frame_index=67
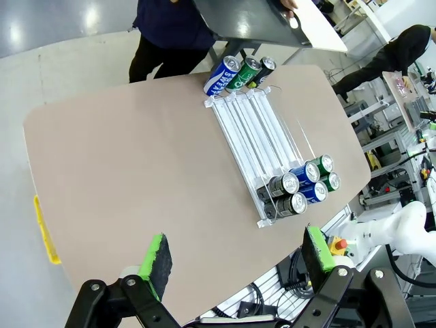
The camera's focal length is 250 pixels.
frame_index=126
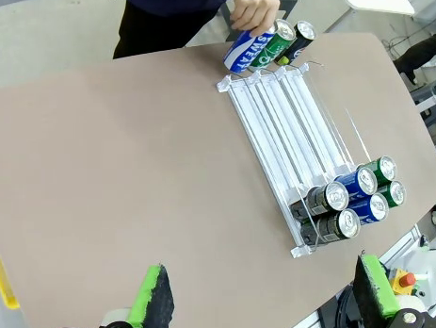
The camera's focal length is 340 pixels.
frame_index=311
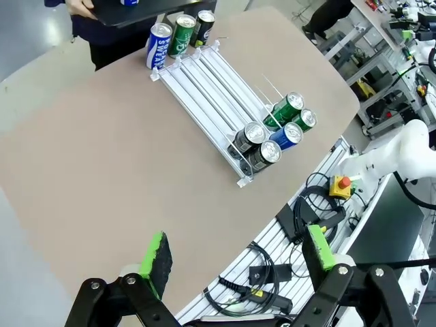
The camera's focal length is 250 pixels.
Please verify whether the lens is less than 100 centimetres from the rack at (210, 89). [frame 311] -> Yes
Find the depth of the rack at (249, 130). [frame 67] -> 72 centimetres
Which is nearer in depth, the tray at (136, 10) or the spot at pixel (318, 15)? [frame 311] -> The tray at (136, 10)
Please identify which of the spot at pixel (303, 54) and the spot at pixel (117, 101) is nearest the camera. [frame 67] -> The spot at pixel (117, 101)
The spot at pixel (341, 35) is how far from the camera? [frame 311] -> 200 centimetres
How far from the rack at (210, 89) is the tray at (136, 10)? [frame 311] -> 30 centimetres
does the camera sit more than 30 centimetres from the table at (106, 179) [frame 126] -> Yes
